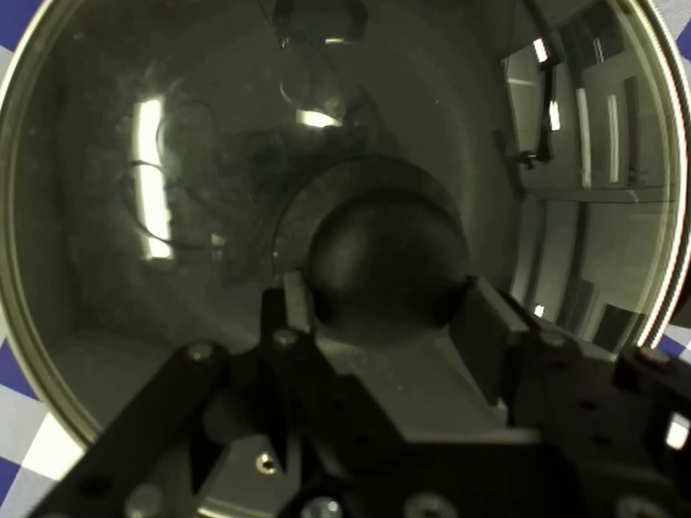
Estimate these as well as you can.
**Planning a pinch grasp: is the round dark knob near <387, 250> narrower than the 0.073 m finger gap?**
yep

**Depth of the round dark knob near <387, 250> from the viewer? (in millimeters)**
154

